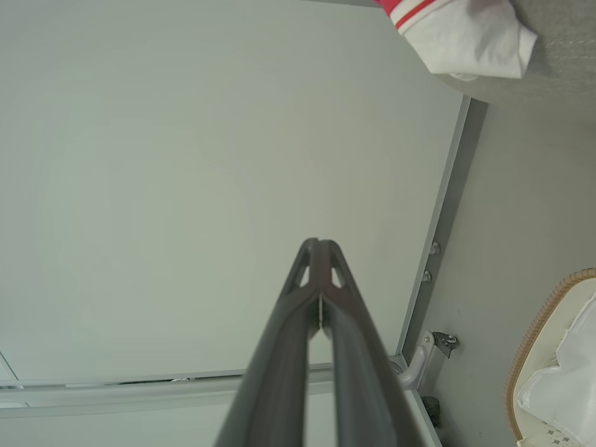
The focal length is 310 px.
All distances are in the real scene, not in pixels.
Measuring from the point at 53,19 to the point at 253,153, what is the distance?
0.421m

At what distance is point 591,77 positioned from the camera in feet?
0.531

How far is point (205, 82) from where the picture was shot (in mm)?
628

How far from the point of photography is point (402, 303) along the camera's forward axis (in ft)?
2.916

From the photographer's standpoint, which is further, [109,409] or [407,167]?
[109,409]

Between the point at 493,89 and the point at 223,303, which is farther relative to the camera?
the point at 223,303

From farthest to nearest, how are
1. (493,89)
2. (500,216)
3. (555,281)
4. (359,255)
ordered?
(359,255) → (500,216) → (555,281) → (493,89)

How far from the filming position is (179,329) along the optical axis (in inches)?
33.82

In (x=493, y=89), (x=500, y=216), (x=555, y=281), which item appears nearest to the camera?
(x=493, y=89)

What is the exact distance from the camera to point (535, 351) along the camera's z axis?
1.202ft

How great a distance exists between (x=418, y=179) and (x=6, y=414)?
1.311 metres

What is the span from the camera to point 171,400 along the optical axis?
882mm

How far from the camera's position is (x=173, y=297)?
814mm

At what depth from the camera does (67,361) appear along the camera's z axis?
873 mm

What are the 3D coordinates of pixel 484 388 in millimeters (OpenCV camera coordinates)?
(454, 401, 675)

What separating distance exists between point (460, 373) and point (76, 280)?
3.418ft

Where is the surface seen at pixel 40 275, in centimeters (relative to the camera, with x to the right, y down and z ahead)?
(-64.1, 12.8, 75.1)

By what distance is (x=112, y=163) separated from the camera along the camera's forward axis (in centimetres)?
66.7

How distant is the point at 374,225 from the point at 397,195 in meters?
0.094

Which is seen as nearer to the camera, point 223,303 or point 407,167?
point 407,167

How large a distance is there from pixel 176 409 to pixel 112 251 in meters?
0.500

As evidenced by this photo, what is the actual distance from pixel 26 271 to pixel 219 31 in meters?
0.724

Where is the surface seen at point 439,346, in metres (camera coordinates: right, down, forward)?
(0.424, 0.368, 0.857)
